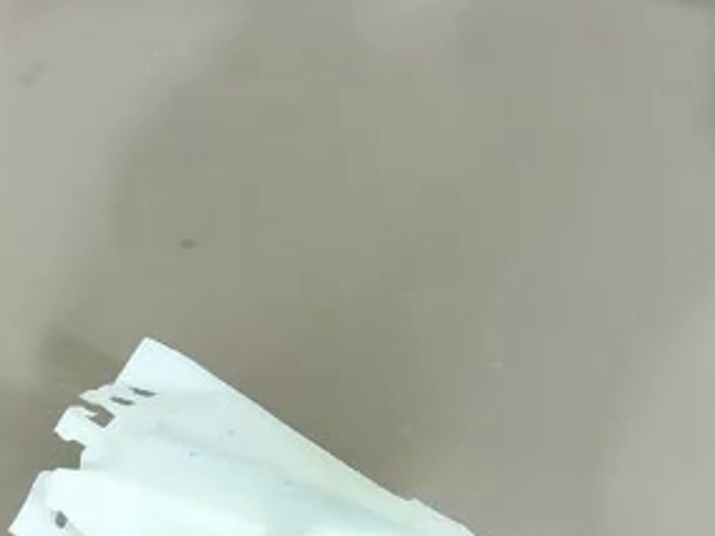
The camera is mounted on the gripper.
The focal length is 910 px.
Q: Quick check: how far is the spot at pixel [46, 328] from the spot at pixel [683, 184]?
a. 0.25 m b. 0.11 m
A: b
Q: What is the depth value of the spot at pixel [683, 184]?
a. 0.30 m b. 0.15 m c. 0.57 m d. 0.08 m
A: b
Q: Estimate the extra distance from the camera to the spot at pixel [681, 532] compared with the spot at pixel [147, 532].
a. 0.05 m b. 0.08 m c. 0.03 m d. 0.02 m
A: a
Q: What's the z-distance of the spot at pixel [46, 328] from the camera?
a. 0.15 m b. 0.07 m
A: a
Q: Give me the depth of the spot at pixel [484, 406].
a. 0.60 m b. 1.15 m c. 0.17 m d. 0.32 m
A: c
Q: Depth estimate for the spot at pixel [628, 484], please.
a. 0.07 m b. 0.18 m c. 0.11 m
A: b
